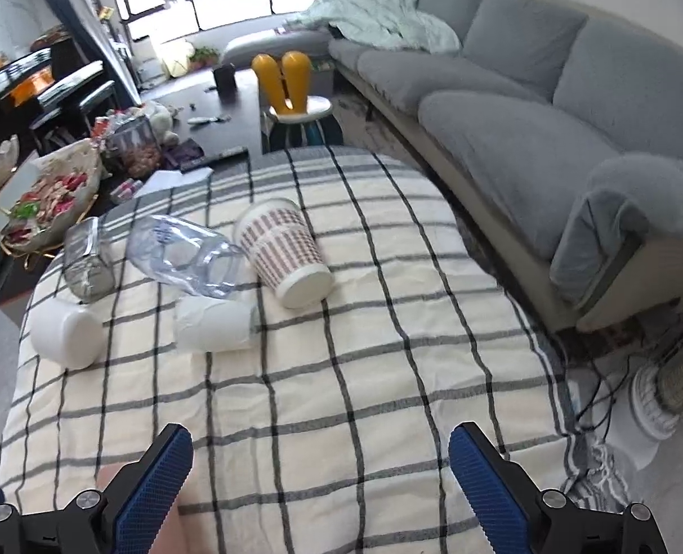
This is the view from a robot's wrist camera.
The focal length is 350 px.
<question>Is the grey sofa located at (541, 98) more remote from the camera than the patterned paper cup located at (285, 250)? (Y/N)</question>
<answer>Y</answer>
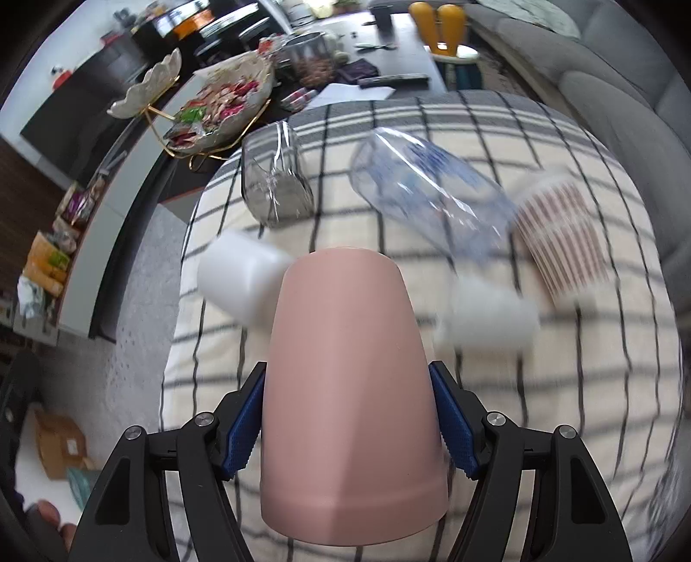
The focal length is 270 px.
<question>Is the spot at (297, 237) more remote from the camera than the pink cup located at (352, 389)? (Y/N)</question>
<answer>Y</answer>
